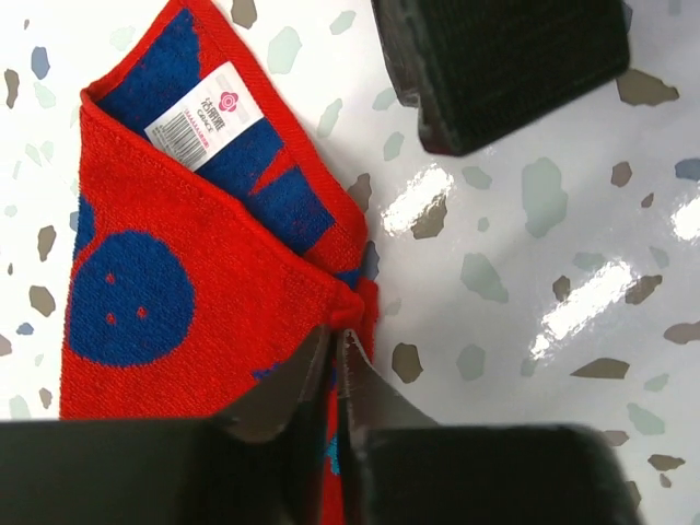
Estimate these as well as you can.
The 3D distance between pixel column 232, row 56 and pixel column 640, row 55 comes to 154 mm.
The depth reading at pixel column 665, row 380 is 145 mm.
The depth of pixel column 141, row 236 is 176 mm.
